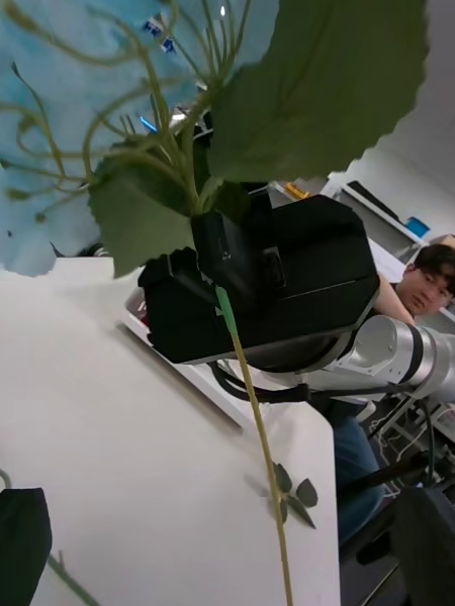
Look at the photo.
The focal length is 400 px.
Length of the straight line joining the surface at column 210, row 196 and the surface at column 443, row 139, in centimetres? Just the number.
511.8

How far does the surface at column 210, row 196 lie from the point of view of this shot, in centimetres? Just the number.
14.3

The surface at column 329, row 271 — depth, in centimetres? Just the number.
18.1

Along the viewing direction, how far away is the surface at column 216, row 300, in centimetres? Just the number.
18.4

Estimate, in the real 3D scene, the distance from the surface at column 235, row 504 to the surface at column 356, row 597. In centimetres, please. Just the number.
87.2

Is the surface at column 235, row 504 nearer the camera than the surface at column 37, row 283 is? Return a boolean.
true

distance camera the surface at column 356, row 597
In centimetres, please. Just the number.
110.3

